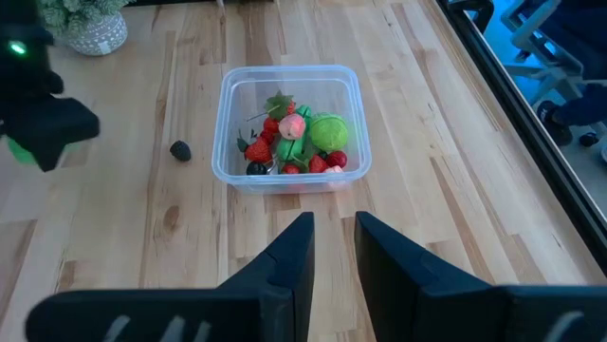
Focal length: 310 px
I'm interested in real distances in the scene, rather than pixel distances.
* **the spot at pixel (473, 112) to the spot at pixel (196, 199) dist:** 407 mm.
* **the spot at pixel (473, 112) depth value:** 451 mm.
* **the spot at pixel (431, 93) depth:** 471 mm.
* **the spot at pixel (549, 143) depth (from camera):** 402 mm.
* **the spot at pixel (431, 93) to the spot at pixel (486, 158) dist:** 129 mm.
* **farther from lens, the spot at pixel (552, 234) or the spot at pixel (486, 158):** The spot at pixel (486, 158).
